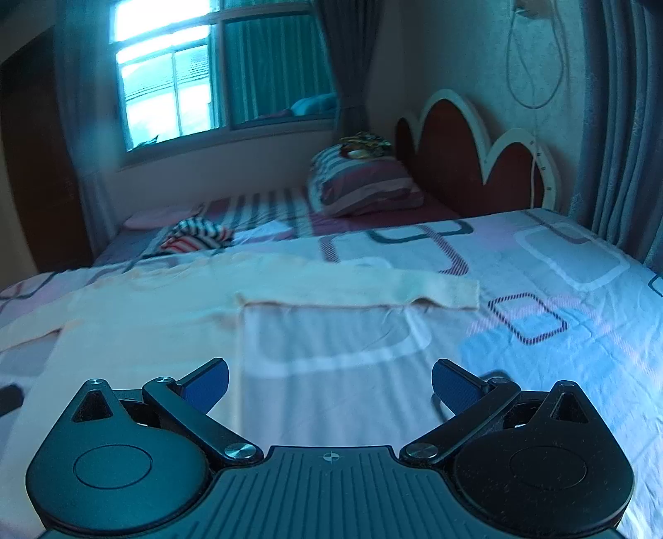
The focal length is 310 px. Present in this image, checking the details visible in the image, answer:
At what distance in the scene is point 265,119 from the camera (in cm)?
190.4

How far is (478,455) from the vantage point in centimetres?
5.1

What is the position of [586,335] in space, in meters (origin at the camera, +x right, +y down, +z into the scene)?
(0.392, 0.075, 0.346)

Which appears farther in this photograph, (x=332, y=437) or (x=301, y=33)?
(x=301, y=33)

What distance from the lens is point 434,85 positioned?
144.4 cm

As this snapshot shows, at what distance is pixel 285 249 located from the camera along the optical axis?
0.638 meters

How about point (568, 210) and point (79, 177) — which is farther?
point (79, 177)

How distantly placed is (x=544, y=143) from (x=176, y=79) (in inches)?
89.50

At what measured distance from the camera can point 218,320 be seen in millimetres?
440

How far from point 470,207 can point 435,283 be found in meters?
1.009

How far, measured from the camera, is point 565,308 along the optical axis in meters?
0.406

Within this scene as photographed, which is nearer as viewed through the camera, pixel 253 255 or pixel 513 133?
pixel 253 255

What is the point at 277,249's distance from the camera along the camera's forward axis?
641 mm

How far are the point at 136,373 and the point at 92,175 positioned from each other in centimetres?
209.4

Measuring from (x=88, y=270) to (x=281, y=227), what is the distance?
850 mm

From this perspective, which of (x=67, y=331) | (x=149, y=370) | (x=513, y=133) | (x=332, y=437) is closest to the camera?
(x=332, y=437)

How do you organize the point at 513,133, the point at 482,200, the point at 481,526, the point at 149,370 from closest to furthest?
the point at 481,526 < the point at 149,370 < the point at 513,133 < the point at 482,200

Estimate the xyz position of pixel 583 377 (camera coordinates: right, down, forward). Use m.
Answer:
(0.329, 0.118, 0.287)

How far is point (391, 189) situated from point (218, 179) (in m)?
1.223

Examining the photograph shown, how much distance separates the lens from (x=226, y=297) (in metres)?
0.488

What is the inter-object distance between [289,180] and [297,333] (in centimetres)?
183.1

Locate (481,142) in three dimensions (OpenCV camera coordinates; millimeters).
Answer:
(639, -610, 1094)

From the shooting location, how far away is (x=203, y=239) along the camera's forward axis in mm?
1058
